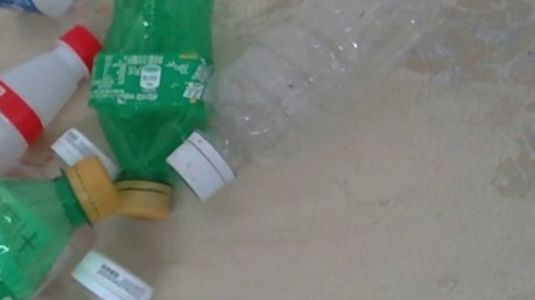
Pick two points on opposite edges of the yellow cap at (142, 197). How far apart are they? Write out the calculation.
True size ≈ 1.9 cm
Opposite edges: (141, 217), (144, 181)
Apparent size = √((144 - 141)² + (217 - 181)²) = 36 px
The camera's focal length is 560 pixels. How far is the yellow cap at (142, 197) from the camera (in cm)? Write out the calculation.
Distance from the camera = focal length · true size / apparent size = 560 · 1.9 / 36 = 29.6 cm
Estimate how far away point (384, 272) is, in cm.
28.5
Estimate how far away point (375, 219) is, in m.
0.30
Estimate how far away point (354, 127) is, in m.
0.32
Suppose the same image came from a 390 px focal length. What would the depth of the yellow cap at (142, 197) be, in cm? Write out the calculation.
Distance from the camera = focal length · true size / apparent size = 390 · 1.9 / 36 = 20.6 cm
